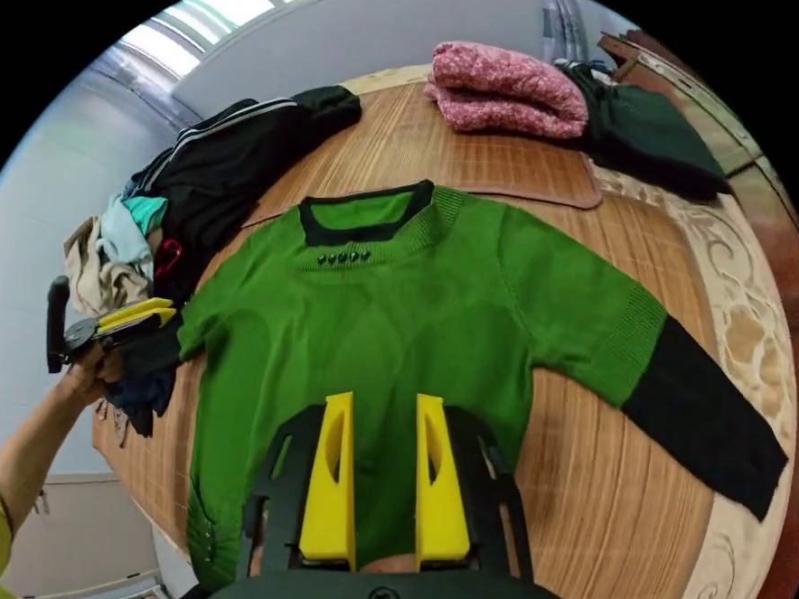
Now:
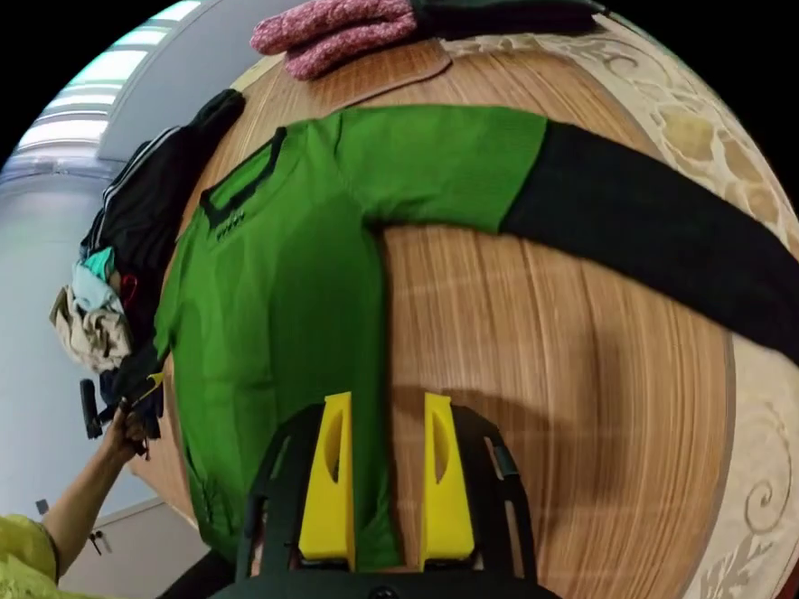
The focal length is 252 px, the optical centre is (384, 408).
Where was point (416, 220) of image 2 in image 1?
[562, 373]
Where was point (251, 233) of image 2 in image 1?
[379, 285]
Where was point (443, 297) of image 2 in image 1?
[566, 444]
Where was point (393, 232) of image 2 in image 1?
[541, 371]
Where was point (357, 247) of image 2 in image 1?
[510, 371]
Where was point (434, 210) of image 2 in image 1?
[581, 372]
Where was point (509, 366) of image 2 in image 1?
[593, 504]
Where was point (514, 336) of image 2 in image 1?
[602, 485]
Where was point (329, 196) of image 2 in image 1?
[486, 299]
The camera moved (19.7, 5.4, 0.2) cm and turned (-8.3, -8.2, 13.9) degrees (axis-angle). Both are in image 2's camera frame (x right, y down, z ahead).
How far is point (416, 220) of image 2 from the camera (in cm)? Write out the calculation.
Match in image 1: (562, 373)
Lens distortion: too large to triangulate
Depth: about 20.8 cm
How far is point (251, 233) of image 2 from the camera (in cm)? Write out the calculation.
Match in image 1: (379, 285)
Lens distortion: too large to triangulate
Depth: about 31.2 cm
